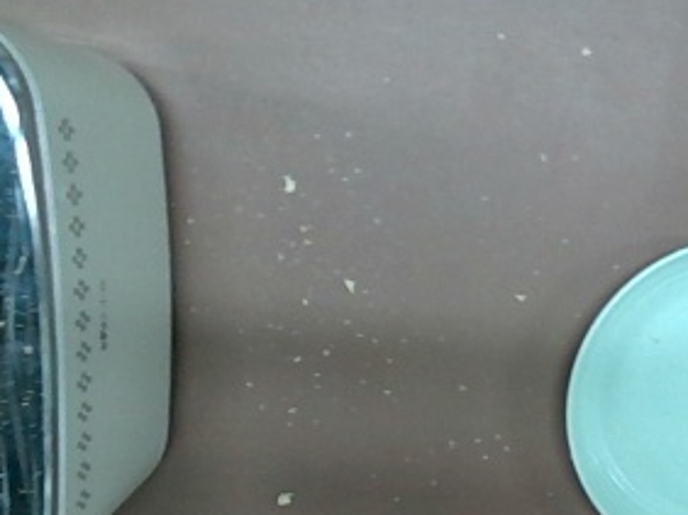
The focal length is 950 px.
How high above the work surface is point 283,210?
0.0 in

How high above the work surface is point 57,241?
6.6 in

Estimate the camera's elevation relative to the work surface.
21.3 in

